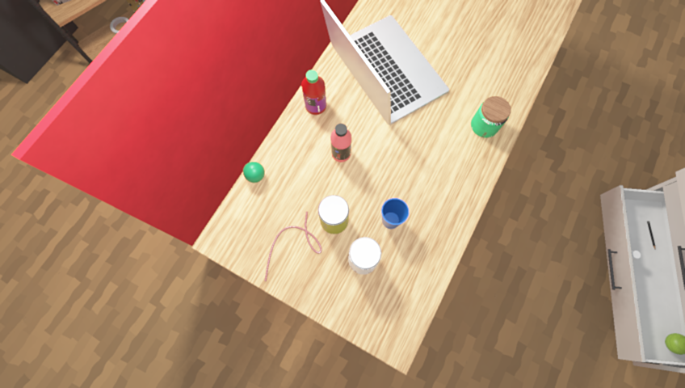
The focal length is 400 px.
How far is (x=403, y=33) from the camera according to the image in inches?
47.87

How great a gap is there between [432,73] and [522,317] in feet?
3.881

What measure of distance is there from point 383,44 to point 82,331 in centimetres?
170.3

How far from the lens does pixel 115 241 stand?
185.4cm

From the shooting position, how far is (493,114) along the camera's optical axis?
1035mm

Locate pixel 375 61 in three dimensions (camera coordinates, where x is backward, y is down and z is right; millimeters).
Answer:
(-1187, -392, 96)

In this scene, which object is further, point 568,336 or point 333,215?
point 568,336

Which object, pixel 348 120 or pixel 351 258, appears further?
pixel 348 120

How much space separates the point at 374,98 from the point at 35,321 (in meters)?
1.760

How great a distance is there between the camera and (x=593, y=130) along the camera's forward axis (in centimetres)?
202.7

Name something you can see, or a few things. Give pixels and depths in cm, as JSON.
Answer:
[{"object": "laptop", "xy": [389, 63], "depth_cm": 118.4}, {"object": "ball", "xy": [254, 172], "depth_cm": 103.5}, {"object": "bottle", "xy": [314, 93], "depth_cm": 104.3}]

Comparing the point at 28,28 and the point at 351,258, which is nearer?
the point at 351,258

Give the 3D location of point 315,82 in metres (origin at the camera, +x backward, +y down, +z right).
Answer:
(-1.020, -0.284, -0.069)

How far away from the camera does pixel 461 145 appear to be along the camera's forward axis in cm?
111.7

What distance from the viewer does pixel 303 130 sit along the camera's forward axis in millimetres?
1131

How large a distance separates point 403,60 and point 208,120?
622 millimetres

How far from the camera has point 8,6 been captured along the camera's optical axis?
72.75 inches

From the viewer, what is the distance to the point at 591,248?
184.6 centimetres
